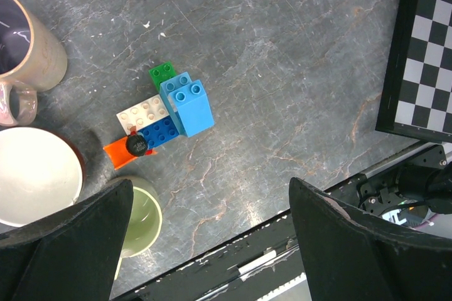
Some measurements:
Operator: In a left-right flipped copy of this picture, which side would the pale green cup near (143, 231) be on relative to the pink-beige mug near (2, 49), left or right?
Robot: Left.
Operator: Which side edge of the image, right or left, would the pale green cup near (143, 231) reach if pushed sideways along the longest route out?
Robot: Right.
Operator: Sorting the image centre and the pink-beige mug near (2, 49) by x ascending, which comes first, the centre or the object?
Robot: The object.
